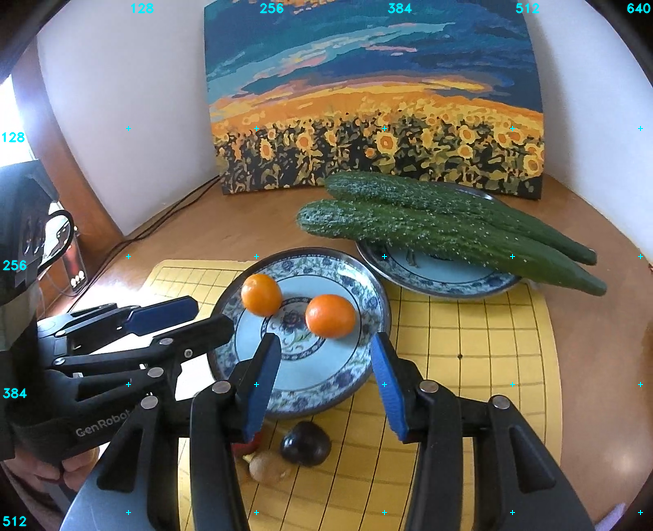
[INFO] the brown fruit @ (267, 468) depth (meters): 0.111
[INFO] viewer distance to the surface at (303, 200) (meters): 0.329
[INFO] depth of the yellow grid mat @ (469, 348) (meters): 0.154
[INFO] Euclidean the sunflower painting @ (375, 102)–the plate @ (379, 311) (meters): 0.253
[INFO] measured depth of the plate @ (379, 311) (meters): 0.178
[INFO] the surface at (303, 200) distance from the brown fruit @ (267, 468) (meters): 0.305
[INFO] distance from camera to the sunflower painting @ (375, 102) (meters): 0.255
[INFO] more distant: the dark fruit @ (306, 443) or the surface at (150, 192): surface at (150, 192)
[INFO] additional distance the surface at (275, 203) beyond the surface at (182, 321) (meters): 0.182
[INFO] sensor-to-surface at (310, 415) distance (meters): 0.135
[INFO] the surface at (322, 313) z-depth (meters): 0.165
